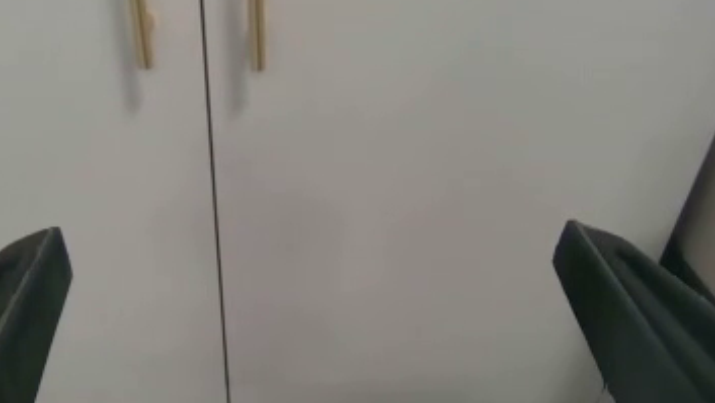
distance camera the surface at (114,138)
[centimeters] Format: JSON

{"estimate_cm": 49.5}

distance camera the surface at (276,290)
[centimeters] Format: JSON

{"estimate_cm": 59.3}

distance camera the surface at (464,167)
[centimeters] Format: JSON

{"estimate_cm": 54.3}

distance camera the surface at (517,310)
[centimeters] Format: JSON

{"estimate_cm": 63.1}

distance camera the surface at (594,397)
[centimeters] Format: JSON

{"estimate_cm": 72.0}

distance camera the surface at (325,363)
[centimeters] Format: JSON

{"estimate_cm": 65.8}

